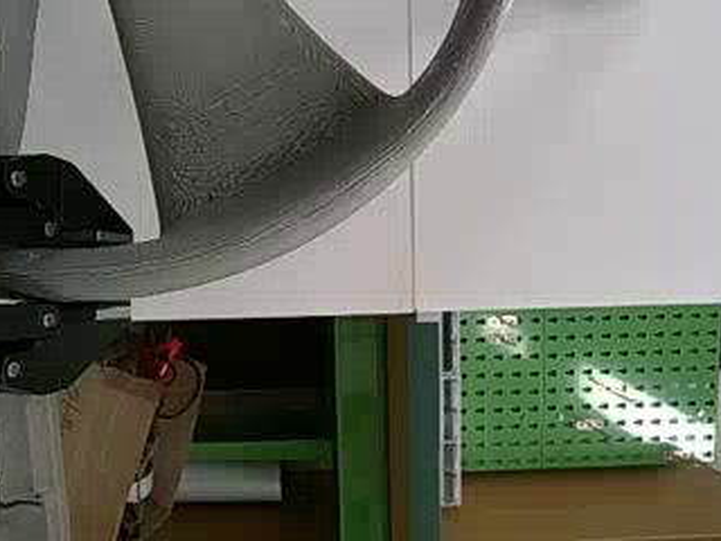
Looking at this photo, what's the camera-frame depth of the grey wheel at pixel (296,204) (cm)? 12.7 centimetres.
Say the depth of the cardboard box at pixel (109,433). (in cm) 72.4 centimetres.
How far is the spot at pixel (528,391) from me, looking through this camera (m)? 1.351 metres.
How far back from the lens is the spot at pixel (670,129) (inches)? 17.1 inches.
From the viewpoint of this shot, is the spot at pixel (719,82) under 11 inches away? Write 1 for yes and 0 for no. 0
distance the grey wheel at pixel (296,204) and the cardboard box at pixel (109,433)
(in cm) 75.4 centimetres.
